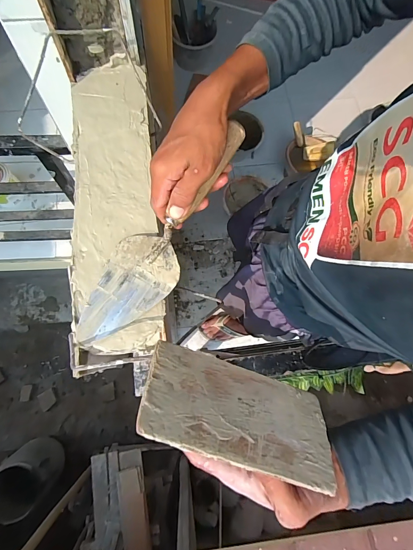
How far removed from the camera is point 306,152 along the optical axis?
59.92 inches

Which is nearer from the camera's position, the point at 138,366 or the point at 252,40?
the point at 252,40

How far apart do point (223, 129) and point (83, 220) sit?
0.225 m

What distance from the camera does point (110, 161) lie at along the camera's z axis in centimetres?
43.1

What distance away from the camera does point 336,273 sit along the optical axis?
34.2cm

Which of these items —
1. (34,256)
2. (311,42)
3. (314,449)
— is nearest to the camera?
(314,449)

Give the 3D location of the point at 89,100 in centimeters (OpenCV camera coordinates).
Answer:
(-18.5, -27.4, 45.3)

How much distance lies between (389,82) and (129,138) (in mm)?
1775

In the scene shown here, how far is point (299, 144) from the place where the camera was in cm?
148.5

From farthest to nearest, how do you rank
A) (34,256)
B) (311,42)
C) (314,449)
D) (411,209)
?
(34,256) → (311,42) → (314,449) → (411,209)

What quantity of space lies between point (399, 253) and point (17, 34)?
627 millimetres

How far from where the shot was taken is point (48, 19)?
14.28 inches

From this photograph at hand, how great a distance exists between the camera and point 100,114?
0.446 meters

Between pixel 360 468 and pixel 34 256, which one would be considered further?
pixel 34 256

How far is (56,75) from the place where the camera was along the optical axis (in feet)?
1.787

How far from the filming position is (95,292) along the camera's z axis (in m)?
0.379

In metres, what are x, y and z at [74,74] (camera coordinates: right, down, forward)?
(-0.213, -0.322, 0.458)

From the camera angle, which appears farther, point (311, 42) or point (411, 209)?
point (311, 42)

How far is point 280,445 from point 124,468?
8.209 ft

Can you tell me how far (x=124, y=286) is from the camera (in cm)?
38.4

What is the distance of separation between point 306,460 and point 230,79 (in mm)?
355

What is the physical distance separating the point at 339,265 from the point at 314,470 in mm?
192

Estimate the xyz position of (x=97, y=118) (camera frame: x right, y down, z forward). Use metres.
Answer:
(-0.167, -0.239, 0.442)
